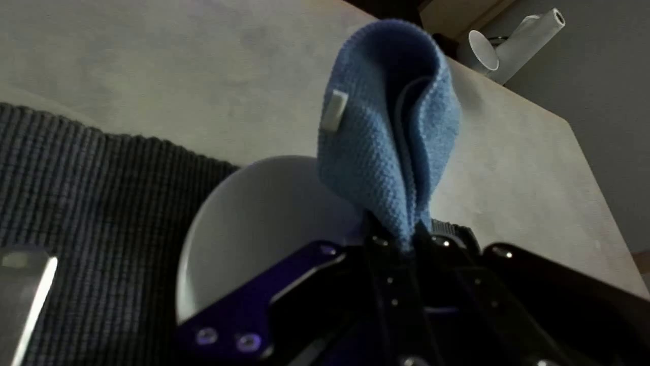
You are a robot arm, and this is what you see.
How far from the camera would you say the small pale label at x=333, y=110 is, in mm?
About 134 mm.
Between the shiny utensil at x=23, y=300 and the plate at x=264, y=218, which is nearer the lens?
The shiny utensil.
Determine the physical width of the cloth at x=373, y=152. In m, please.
About 0.053 m.
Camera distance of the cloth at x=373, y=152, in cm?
About 13.1 cm.
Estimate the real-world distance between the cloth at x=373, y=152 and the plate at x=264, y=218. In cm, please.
About 6.4 cm.
